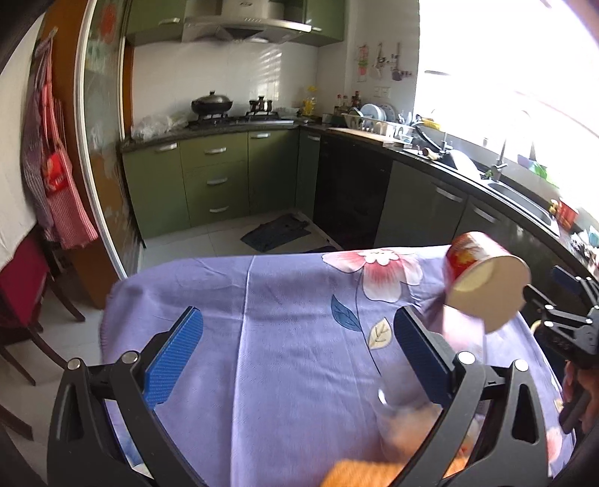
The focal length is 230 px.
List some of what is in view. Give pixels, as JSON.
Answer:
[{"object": "red chair", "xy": [22, 284]}, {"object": "blurred clear cup", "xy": [404, 408]}]

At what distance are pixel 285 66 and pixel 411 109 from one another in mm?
1202

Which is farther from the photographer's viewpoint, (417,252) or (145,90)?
(145,90)

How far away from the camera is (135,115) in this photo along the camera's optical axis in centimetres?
127.1

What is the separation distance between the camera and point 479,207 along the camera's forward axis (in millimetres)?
627

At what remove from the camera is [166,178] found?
129.3 centimetres

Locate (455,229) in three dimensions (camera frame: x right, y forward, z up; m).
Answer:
(0.618, 0.746, 0.061)

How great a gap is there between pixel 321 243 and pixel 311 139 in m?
0.736

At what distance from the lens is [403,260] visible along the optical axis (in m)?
0.338

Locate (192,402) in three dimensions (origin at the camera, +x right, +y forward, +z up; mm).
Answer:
(-103, 169, -153)

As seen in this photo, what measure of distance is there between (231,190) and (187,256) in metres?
0.557

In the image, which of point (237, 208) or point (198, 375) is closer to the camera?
point (198, 375)

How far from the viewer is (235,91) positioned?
1.584 meters

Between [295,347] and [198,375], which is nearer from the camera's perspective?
[198,375]

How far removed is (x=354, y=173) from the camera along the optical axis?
47.07 inches

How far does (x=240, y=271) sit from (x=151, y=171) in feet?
4.448

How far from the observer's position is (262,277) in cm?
29.7

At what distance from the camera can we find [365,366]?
0.219 m
